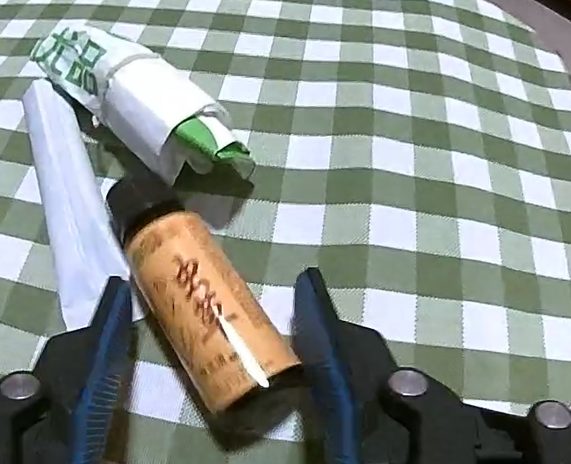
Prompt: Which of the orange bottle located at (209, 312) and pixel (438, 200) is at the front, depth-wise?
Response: the orange bottle located at (209, 312)

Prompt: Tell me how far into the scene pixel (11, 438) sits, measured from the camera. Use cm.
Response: 6.2 centimeters

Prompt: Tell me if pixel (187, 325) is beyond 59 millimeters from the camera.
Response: yes

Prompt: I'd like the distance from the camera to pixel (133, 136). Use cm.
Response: 14.7 centimeters

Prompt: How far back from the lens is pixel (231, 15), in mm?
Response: 213 millimeters

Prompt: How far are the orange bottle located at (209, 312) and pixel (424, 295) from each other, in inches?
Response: 2.5 inches

